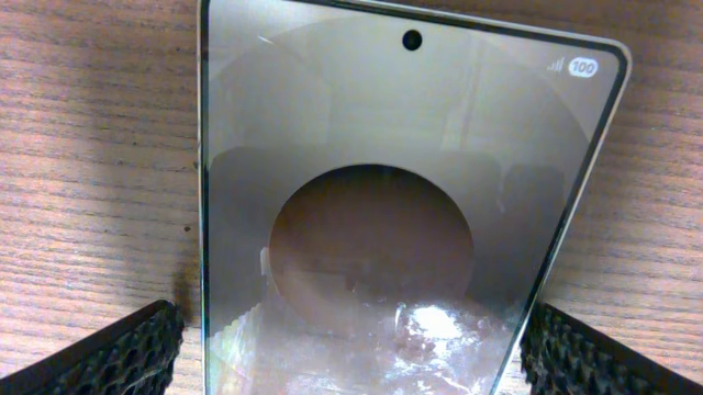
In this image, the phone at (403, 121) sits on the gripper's right.
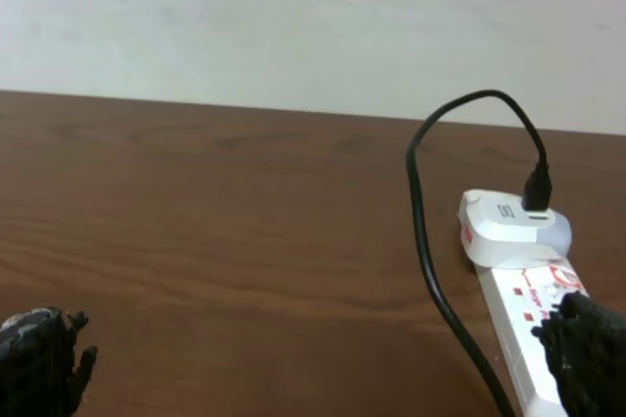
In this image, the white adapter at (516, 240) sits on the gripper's right.
